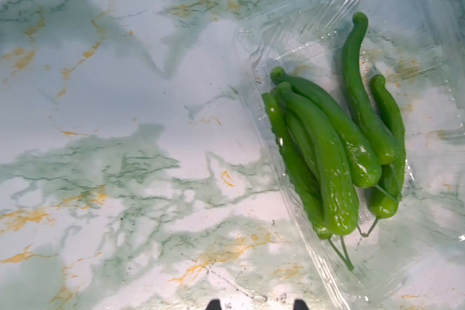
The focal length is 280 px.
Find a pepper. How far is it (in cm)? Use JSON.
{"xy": [380, 138], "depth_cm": 19.5}
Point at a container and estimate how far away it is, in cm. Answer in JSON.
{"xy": [294, 35], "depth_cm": 20.9}
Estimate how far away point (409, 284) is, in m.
0.234
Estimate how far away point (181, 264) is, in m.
0.195
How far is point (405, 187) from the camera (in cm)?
23.2
